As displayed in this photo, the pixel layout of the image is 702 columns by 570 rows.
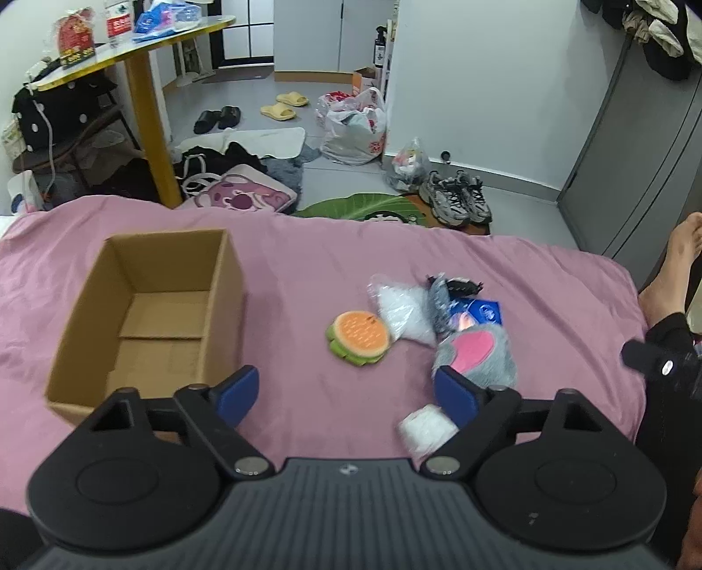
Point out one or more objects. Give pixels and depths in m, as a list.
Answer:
- bed (307, 263): 0.396 m

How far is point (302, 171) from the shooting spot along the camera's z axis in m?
1.282

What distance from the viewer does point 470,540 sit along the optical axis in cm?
3.9

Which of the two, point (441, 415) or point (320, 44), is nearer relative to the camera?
point (441, 415)

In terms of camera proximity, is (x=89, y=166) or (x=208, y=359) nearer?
(x=208, y=359)

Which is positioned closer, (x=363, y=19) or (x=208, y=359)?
(x=208, y=359)

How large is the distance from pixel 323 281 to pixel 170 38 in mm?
569

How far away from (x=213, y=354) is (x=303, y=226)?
24.0cm

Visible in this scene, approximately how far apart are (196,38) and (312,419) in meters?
3.121

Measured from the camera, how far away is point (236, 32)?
200.5cm

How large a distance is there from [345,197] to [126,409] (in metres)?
1.182

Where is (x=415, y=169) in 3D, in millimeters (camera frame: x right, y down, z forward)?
(255, -467, 1152)

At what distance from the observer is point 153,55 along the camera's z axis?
101.6 centimetres

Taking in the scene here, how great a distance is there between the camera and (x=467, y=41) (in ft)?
2.841

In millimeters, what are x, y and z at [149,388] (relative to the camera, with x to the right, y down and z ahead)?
(-202, 97, 281)

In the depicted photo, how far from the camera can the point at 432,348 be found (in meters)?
0.339

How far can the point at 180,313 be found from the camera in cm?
33.8

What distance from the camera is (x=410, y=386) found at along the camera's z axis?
1.022 feet
